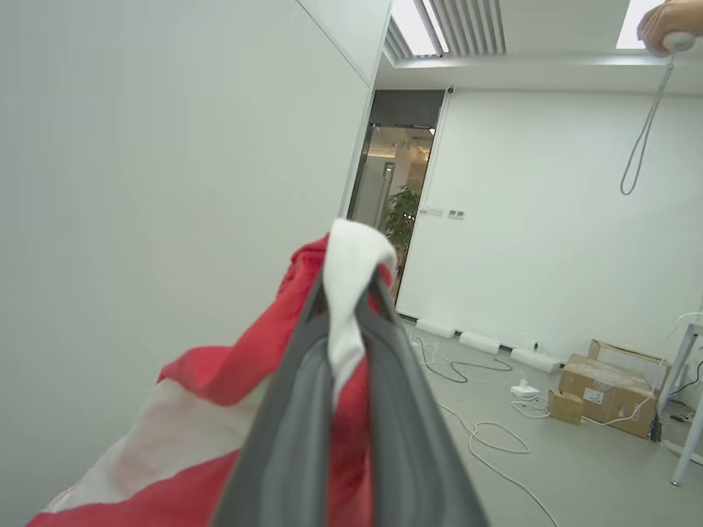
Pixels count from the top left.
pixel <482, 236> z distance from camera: 3.46m
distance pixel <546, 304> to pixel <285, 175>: 3.06m
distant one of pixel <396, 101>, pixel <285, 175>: pixel <396, 101>
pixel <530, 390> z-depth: 2.40m
